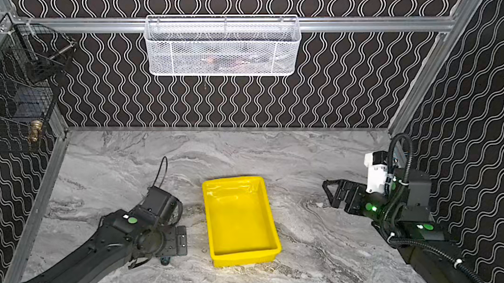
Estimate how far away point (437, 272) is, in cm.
53.4
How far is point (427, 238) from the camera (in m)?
0.58
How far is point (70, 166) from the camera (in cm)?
113.9
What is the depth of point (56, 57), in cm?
93.5
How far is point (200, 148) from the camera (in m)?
1.18
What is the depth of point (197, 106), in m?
1.20
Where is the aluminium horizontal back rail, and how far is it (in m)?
(19, 25), 0.928 m
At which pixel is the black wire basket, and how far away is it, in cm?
(12, 100), 93.5 cm
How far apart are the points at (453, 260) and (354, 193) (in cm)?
23.7
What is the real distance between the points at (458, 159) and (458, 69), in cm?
24.8
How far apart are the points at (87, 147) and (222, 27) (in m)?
0.59
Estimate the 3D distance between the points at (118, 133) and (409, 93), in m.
0.97
